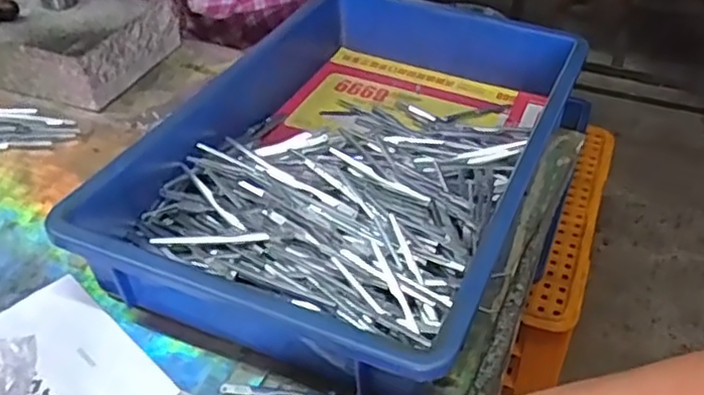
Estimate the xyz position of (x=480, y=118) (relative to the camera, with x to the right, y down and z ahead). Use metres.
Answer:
(0.128, -0.078, 0.661)

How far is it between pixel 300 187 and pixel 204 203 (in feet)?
0.246

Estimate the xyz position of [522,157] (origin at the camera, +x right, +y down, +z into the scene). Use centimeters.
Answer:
(15.6, -3.6, 60.5)

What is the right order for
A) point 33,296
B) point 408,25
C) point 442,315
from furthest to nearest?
point 408,25 → point 33,296 → point 442,315

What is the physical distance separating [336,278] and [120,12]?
1.363 ft

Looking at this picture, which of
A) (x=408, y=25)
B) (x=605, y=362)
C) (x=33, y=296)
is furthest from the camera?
(x=605, y=362)

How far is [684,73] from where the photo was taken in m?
1.537

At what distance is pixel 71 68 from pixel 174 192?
0.202 meters

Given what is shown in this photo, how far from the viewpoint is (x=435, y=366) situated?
1.237 ft

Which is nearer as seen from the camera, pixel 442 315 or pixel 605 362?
pixel 442 315

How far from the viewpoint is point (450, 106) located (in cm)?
68.3

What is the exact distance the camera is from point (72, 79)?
66.8cm

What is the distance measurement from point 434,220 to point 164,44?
0.400m

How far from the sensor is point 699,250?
4.004 ft

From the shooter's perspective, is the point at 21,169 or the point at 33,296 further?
the point at 21,169

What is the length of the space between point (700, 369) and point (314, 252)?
0.265m

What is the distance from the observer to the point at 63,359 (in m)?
0.470

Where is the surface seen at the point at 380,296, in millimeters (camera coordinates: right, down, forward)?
(20, 68, 464)

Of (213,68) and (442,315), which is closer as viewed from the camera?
(442,315)

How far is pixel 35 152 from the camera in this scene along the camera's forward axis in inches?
25.07

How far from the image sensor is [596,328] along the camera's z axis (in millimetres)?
1117

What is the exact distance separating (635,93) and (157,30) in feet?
3.945

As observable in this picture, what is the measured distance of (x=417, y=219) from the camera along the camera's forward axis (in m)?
0.527
